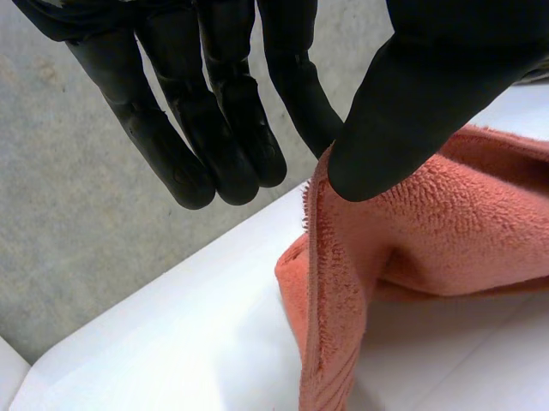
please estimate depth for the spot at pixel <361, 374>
24.8 cm or so.
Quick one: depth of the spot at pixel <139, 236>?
Somewhere near 63.4 cm.
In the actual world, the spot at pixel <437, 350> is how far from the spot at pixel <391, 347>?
It's about 3.2 cm.
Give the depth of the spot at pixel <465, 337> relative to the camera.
That's 24.0 cm.
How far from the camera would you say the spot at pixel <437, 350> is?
Somewhere near 24.0 cm.
